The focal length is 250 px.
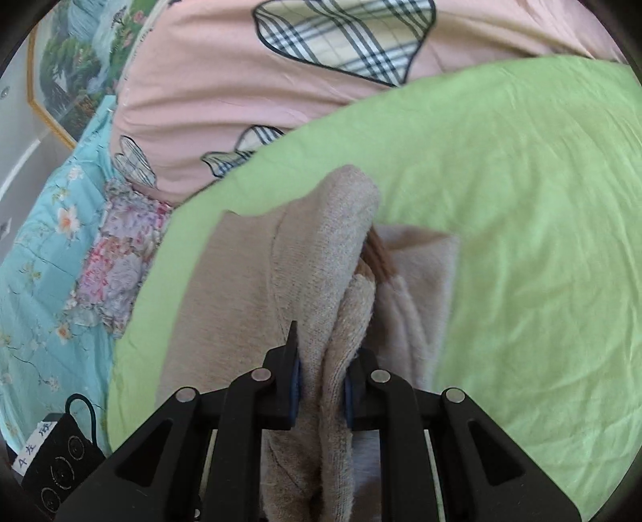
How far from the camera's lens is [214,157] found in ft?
1.341

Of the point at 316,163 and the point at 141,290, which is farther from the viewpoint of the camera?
the point at 141,290

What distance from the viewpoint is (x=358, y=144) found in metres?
0.244

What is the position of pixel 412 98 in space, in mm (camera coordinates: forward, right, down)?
(209, 103, -179)

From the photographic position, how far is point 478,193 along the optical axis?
0.145 metres

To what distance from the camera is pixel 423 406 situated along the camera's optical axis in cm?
6.5

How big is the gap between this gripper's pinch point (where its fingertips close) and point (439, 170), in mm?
156

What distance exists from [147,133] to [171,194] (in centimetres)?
19.7

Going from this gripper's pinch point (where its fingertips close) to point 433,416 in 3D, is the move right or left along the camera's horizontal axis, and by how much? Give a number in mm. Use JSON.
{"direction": "right", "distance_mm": 36}

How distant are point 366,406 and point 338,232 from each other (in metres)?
0.073

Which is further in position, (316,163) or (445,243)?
(316,163)

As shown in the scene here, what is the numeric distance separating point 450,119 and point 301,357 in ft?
0.765

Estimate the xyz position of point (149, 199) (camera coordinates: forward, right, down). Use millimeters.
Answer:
(600, -506, -194)

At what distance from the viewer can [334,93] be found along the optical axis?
10.33 inches

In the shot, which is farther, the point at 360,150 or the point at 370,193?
the point at 360,150

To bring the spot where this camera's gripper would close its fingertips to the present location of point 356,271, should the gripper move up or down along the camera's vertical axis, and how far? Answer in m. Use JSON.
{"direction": "up", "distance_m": 0.033}

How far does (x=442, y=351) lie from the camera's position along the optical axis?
0.410ft

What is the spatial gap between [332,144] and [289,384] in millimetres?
268

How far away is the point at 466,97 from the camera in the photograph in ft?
0.551

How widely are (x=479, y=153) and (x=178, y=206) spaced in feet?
2.197

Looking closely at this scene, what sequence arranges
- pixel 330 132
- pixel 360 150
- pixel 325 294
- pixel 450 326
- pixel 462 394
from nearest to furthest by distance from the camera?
1. pixel 462 394
2. pixel 325 294
3. pixel 450 326
4. pixel 360 150
5. pixel 330 132

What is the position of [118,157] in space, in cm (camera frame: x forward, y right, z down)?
(47.5, -56.2, -30.1)

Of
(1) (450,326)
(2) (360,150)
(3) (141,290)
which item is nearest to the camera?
(1) (450,326)

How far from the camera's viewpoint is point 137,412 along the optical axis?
0.988 feet

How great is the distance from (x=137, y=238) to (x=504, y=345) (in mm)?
791

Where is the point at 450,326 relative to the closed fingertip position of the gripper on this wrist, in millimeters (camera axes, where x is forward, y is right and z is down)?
(0, 78, 1)

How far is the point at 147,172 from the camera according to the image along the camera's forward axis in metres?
0.484
